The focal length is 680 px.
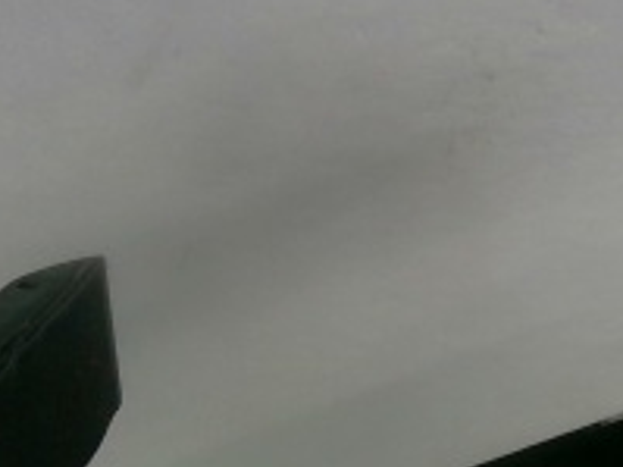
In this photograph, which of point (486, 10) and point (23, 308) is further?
point (486, 10)

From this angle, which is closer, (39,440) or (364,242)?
(39,440)

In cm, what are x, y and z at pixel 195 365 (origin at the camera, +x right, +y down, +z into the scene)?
(-2.7, 3.1, 15.8)

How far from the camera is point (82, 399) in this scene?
89 mm

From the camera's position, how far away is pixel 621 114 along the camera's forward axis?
14.4cm

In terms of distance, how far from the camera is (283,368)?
0.523ft

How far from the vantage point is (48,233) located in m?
0.148

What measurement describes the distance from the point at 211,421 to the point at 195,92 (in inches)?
3.03

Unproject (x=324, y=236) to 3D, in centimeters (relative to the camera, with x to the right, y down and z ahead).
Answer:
(0.3, 0.1, 15.0)

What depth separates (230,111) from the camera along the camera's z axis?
0.465ft

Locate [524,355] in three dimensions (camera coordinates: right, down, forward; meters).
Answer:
(0.051, 0.029, 0.160)

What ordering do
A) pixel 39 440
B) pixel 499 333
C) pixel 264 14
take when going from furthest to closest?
pixel 499 333 > pixel 264 14 > pixel 39 440

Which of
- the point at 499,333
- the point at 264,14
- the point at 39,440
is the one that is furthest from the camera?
the point at 499,333

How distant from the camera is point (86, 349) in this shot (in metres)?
0.091

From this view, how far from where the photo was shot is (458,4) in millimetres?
137

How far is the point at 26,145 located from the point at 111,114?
0.019 m

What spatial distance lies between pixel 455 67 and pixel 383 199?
0.103 ft

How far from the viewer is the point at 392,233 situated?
151 millimetres

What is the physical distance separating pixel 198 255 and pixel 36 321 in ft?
0.240

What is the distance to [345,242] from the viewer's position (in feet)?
0.496

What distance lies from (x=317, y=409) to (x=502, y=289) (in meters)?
0.052

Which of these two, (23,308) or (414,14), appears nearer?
(23,308)

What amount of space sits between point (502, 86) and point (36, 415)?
0.110 m
